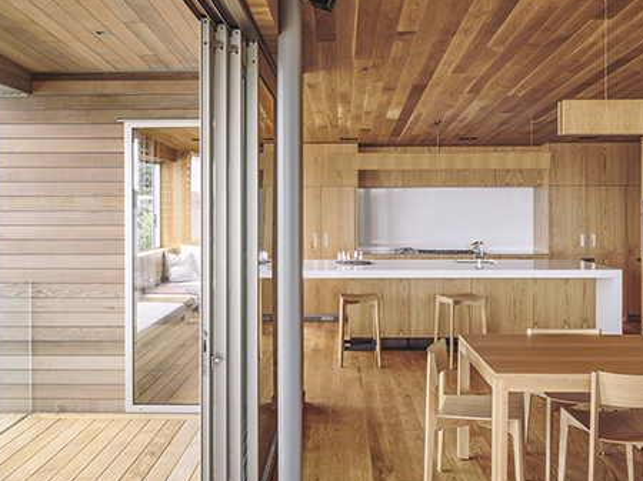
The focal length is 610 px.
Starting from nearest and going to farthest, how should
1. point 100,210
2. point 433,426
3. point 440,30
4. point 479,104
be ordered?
point 433,426
point 440,30
point 100,210
point 479,104

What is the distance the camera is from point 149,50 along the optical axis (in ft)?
12.4

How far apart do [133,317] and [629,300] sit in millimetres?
6778

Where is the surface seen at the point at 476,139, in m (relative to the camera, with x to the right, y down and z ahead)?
(2.04, -1.33, 8.13)

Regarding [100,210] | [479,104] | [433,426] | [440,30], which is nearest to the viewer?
[433,426]

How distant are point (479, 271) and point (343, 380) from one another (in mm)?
1719

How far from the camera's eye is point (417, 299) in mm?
6440

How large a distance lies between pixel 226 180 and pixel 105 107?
230 centimetres

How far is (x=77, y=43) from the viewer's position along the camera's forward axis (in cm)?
359

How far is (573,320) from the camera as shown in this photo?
20.6 feet

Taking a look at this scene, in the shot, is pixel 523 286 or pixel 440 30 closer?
pixel 440 30

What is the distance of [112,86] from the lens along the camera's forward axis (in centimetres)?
433

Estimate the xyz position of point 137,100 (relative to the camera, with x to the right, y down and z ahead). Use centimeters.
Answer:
(-131, -100, 435)

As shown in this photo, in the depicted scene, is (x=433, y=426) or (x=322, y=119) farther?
(x=322, y=119)

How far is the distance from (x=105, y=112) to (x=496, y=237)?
6.47 metres

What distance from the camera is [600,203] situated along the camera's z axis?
8313 mm

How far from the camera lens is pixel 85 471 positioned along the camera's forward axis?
11.1 ft

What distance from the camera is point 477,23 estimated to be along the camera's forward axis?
135 inches

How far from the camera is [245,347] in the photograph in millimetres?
2655

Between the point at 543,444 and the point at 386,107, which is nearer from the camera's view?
the point at 543,444

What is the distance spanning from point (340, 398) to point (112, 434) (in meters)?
1.75

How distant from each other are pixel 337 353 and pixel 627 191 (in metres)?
4.80

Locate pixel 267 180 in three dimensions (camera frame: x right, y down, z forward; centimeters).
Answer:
(-26, -28, 290)
